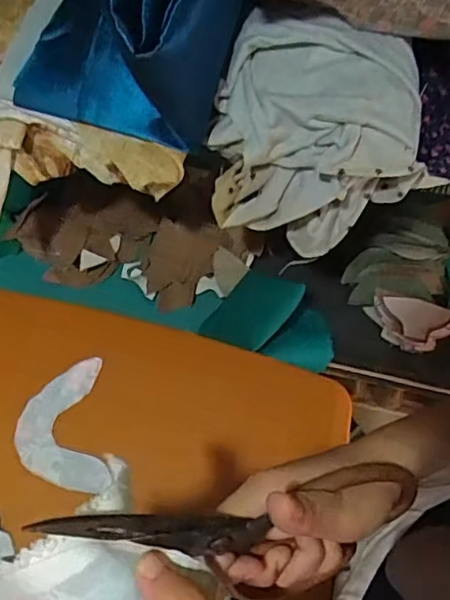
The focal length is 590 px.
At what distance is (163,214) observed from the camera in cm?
80.6

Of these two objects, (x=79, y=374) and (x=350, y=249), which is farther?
(x=350, y=249)

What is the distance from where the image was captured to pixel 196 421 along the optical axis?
1.921 ft

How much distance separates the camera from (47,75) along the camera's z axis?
0.526 m

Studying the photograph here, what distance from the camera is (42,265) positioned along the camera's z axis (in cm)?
78.0

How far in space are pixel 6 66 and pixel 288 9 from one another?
26.2 cm

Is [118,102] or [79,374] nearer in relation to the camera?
[118,102]

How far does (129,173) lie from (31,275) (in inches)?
11.80

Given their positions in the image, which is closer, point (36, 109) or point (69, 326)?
point (36, 109)

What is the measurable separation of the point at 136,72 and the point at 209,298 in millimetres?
375

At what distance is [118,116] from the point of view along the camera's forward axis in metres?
0.527

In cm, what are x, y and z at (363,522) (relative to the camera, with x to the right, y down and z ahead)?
(6.5, 10.4, 27.6)

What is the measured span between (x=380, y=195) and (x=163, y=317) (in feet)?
1.104

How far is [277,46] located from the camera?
511 mm

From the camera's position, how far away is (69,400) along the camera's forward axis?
0.582 m

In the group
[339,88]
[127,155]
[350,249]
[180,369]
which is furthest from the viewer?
[350,249]

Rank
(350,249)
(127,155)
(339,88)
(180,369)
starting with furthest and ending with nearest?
(350,249), (180,369), (127,155), (339,88)

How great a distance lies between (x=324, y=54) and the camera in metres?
0.502

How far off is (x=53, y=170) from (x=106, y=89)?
0.117 metres

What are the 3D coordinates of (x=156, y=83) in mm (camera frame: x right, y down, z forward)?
(-52, -166, 447)

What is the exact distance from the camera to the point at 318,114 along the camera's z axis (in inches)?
19.21

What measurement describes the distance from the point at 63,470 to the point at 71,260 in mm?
312

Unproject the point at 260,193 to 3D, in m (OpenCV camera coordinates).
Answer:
(0.034, -0.102, 0.559)
